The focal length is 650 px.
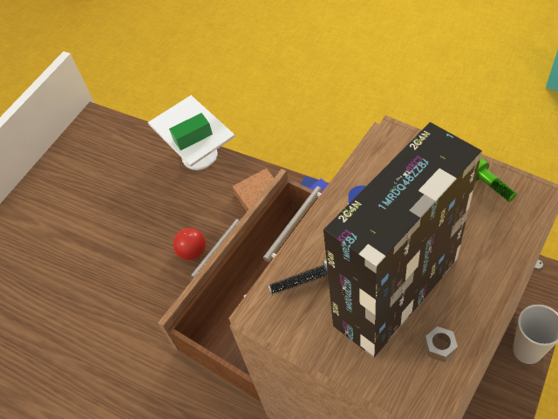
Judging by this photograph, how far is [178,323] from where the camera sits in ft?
3.57

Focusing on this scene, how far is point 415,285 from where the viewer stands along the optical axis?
27.80 inches

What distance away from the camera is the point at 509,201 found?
82.3cm

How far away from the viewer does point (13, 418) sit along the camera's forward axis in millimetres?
1130

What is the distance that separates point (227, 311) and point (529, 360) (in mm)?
530

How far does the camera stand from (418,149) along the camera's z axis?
0.63m

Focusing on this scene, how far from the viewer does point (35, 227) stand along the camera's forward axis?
1359 millimetres

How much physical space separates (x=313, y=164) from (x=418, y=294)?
1.67 meters

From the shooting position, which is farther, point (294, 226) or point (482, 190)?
point (294, 226)

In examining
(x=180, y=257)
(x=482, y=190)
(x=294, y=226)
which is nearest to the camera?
(x=482, y=190)

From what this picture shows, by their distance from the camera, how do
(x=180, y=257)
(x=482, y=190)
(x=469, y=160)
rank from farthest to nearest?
(x=180, y=257) → (x=482, y=190) → (x=469, y=160)

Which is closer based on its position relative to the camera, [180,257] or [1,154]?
[180,257]

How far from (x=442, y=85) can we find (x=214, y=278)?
5.588 ft

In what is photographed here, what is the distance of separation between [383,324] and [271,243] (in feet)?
1.92

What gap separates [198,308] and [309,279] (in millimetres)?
393

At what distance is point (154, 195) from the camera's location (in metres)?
1.37

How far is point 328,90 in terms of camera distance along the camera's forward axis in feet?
8.49

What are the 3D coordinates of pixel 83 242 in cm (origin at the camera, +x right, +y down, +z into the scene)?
(-39.6, 6.6, 132.4)

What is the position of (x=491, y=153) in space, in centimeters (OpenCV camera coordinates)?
(77.1, -20.4, 232.0)

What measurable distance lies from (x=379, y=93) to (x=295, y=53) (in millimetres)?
428

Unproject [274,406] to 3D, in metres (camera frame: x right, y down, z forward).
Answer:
(-0.007, 0.300, 0.985)

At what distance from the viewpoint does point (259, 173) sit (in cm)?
133.5

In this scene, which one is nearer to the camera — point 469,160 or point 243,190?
point 469,160
